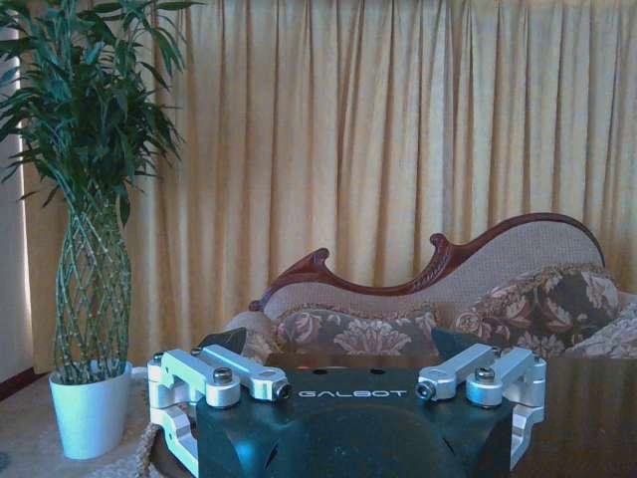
How far away from the viewer does pixel (122, 347) sit, in feet? A rough figure will do. 6 feet
Looking at this photo, is pixel (472, 40) or pixel (328, 325) farther from where the picture was taken? Pixel (472, 40)
What's the distance to pixel (185, 317) from the camera position, in feet? A rough figure will do. 8 feet
